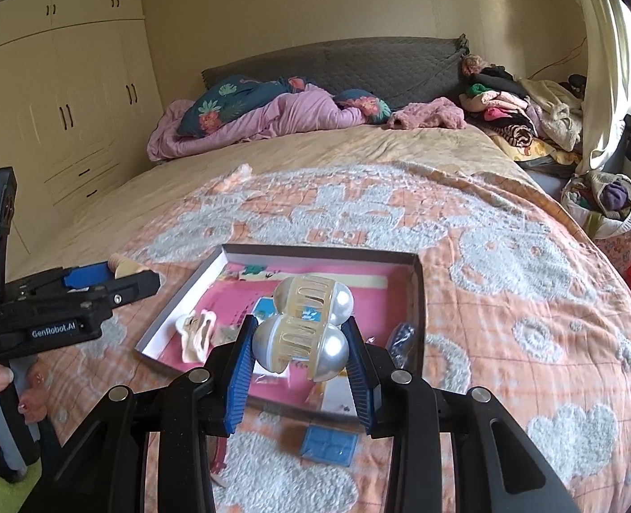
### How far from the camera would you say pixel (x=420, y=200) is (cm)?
56.5

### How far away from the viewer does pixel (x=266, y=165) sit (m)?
0.941

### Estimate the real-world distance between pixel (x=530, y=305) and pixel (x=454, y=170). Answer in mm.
536

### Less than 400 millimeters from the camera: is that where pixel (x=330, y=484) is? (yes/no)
Yes.

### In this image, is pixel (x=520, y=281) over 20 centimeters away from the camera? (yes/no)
Yes.

